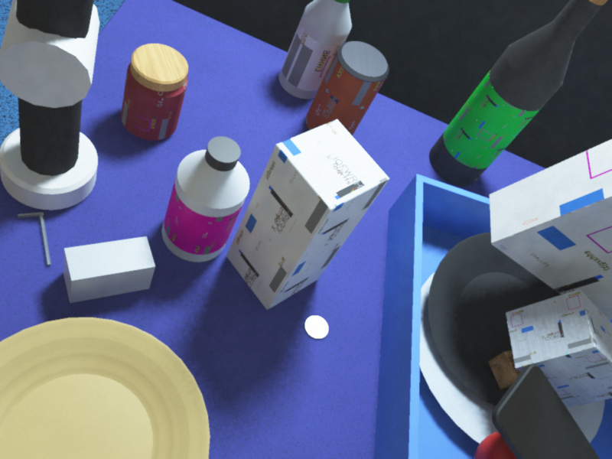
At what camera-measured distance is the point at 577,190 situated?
0.574 meters

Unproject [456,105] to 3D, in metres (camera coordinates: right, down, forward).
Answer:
(0.256, -0.211, 1.070)

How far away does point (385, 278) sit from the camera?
28.40 inches

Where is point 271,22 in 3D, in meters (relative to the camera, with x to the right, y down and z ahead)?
(-0.056, -0.340, 1.030)

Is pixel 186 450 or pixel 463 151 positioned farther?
pixel 463 151

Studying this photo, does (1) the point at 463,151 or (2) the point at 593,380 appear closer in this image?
(2) the point at 593,380

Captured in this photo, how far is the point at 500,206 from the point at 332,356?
0.230 metres

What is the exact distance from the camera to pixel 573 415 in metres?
0.687

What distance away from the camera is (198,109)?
77.1cm

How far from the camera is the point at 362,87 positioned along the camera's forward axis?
0.727 m

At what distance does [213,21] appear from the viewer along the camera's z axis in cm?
87.0

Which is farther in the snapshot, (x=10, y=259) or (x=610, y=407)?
(x=610, y=407)

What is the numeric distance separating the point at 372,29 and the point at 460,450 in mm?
653

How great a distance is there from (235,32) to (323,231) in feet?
1.454

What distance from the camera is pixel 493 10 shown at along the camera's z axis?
0.925m

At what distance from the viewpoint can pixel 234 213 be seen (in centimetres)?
60.0

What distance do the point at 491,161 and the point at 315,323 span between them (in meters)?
0.338
